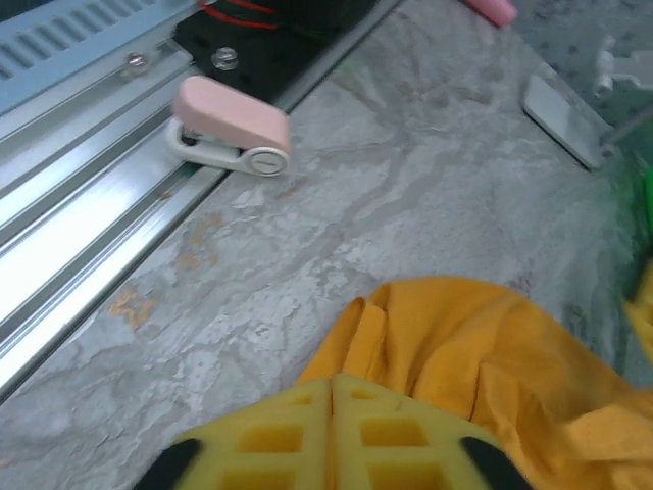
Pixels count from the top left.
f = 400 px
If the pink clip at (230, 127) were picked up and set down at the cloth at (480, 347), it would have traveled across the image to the right.
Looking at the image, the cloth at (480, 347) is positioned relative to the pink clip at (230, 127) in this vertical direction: down.
